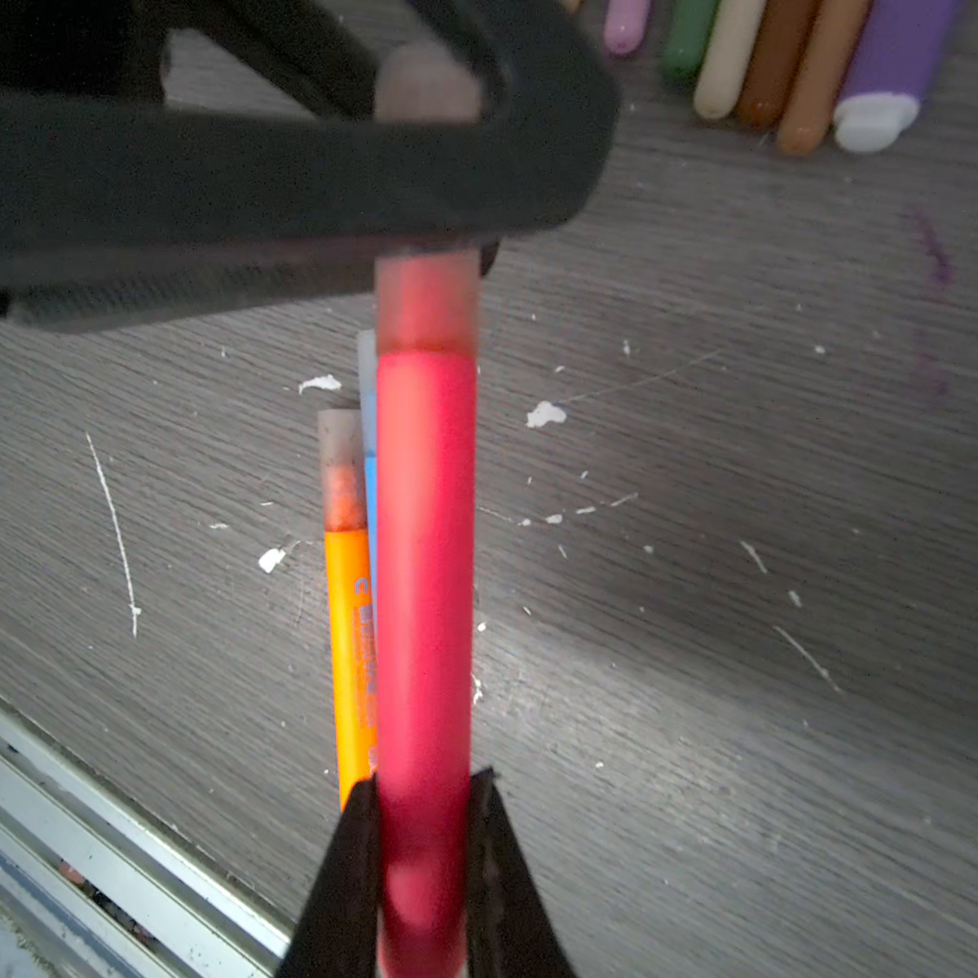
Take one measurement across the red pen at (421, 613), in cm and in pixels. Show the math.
Physical span: about 1.4 cm
Edge pixels: (376, 613), (471, 614)
Span in the image = sqrt((471 - 376)^2 + (614 - 613)^2) = 95 px
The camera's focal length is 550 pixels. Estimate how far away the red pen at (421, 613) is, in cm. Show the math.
Distance from the camera = focal length * physical span / span in the image = 550 * 1.4 / 95 = 8.1 cm
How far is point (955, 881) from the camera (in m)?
0.132
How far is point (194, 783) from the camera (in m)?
0.214
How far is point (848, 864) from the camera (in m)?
0.139
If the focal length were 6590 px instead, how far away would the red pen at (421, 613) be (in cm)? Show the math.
Distance from the camera = focal length * physical span / span in the image = 6590 * 1.4 / 95 = 97.1 cm
